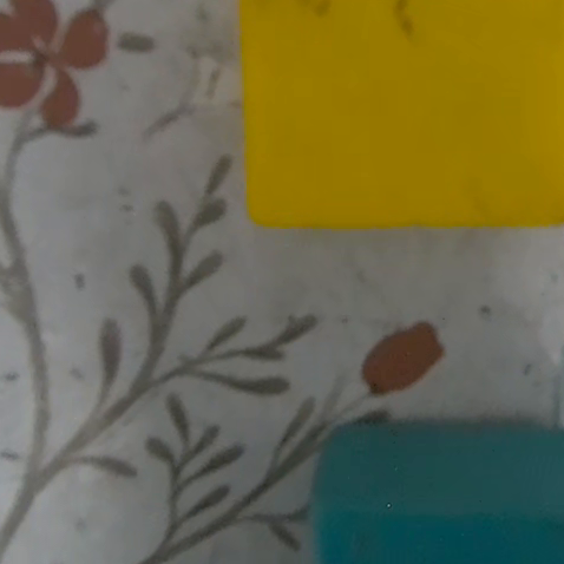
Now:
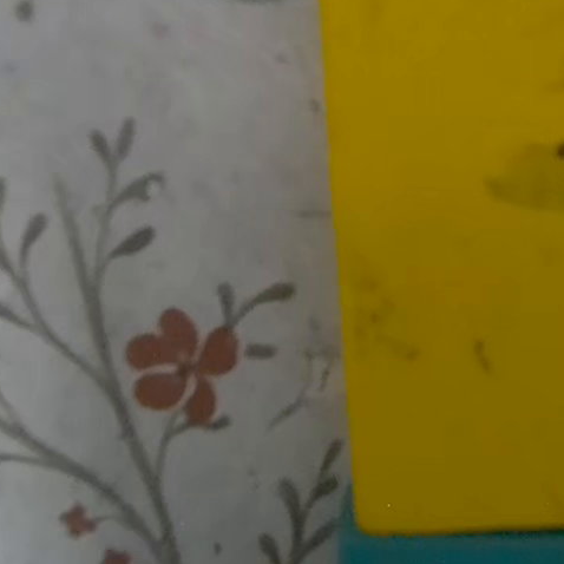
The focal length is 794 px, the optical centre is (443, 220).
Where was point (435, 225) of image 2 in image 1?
out of view
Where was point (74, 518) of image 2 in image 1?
out of view
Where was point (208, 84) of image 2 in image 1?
out of view
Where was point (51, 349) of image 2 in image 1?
out of view
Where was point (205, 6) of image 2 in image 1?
out of view
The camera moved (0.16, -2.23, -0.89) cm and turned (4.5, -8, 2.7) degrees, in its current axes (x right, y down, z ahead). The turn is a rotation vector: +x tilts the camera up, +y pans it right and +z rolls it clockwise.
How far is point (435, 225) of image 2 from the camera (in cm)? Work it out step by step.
In image 1: out of view, so can't triangulate
Depth ≈ 7.2 cm
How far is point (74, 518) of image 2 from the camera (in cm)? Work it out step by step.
In image 1: out of view, so can't triangulate
Depth ≈ 9.2 cm
